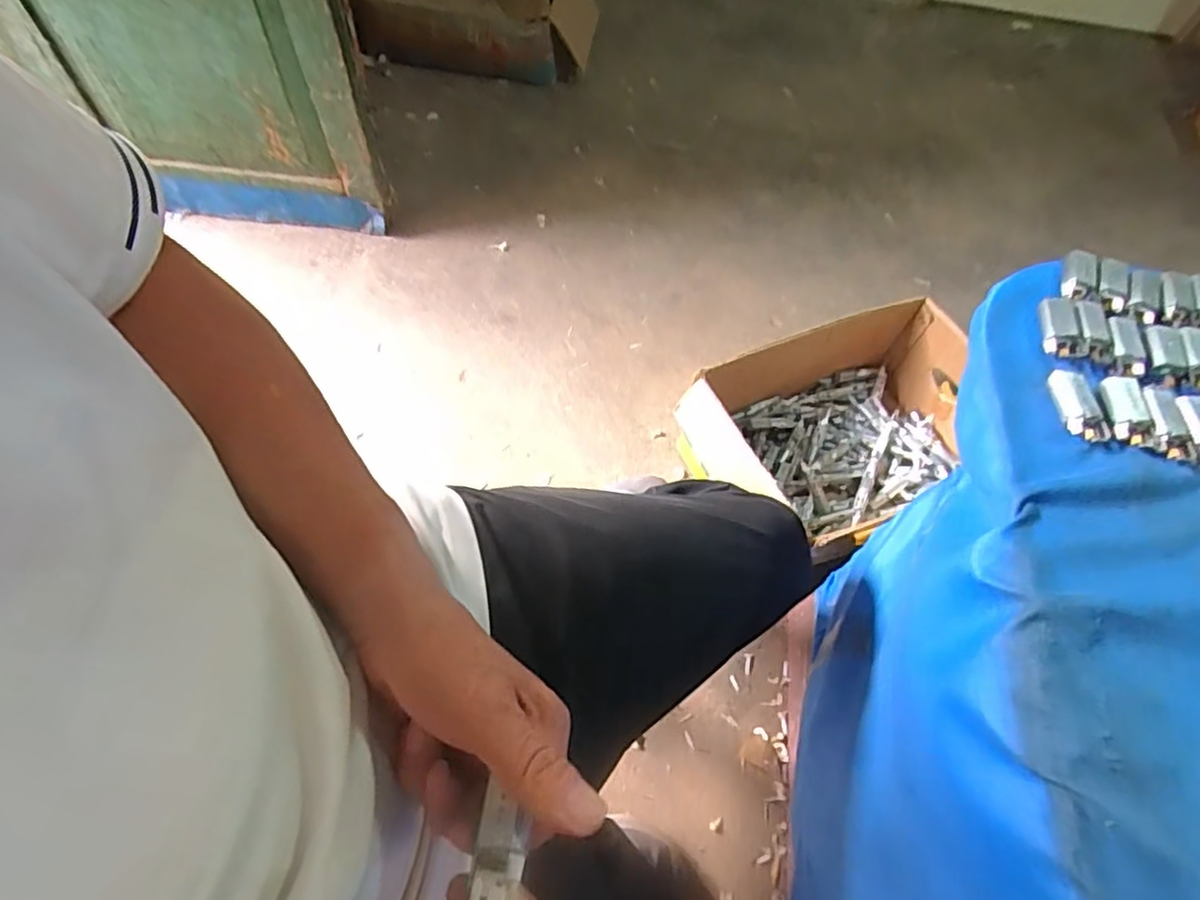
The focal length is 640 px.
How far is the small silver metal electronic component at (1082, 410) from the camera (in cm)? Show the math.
Opposite edges: (1061, 369), (1093, 442)
True size ≈ 4.8 cm
Size in the image = √((1093 - 1061)² + (442 - 369)²) = 80 px
Distance from the camera = focal length · true size / size in the image = 640 · 4.8 / 80 = 38.4 cm
